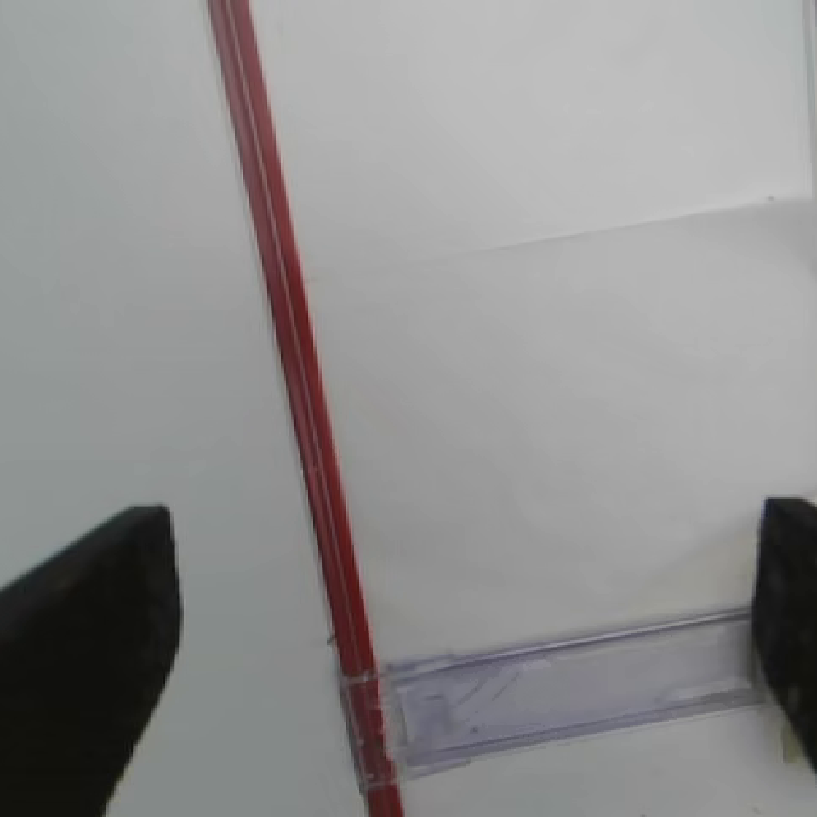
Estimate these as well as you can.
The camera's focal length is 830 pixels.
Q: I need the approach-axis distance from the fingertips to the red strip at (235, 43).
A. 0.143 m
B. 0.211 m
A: A
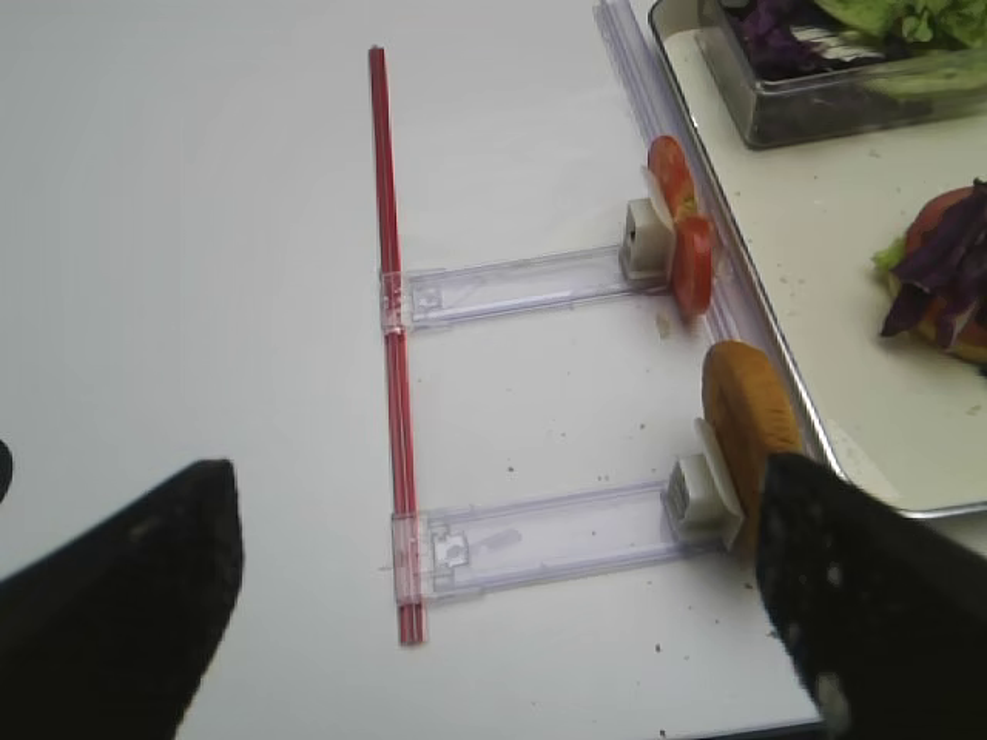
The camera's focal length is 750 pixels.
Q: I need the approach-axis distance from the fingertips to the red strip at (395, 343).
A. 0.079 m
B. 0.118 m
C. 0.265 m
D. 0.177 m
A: C
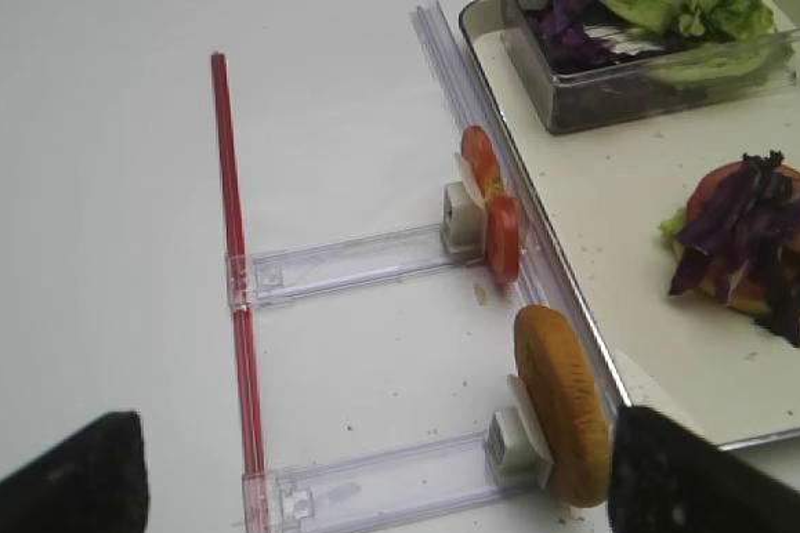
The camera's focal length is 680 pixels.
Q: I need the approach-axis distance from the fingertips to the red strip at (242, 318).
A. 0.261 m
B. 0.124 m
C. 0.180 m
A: A
